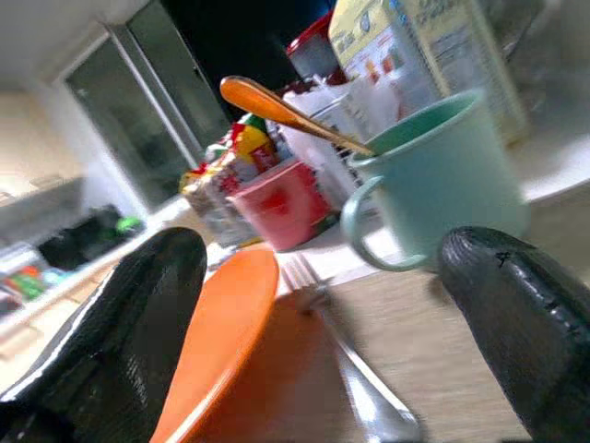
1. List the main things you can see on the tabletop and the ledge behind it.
Fork, orange dish, green mug, wooden-handled utensil, red container, packets, carton
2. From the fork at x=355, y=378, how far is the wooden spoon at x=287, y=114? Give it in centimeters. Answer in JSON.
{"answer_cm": 12.4}
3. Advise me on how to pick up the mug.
Hold it by its handle and keep it upright so the utensil inside doesn't fall out.
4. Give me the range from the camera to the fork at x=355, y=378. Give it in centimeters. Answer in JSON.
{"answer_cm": 17.0}
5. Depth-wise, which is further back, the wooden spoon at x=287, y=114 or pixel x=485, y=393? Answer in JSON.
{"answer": "wooden spoon at x=287, y=114"}
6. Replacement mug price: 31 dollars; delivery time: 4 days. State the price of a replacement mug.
A replacement mug costs 31 dollars.
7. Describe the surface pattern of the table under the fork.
It is a light brown surface with a faint wood-like grain.
